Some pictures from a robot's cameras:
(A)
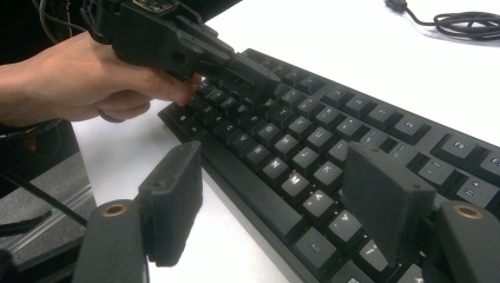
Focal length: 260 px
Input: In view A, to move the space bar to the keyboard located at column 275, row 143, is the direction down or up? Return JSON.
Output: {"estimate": "up"}
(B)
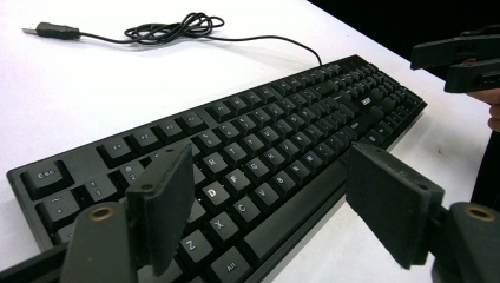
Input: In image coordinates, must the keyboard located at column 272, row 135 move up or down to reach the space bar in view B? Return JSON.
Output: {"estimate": "down"}
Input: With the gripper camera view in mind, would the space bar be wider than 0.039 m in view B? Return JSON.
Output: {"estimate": false}
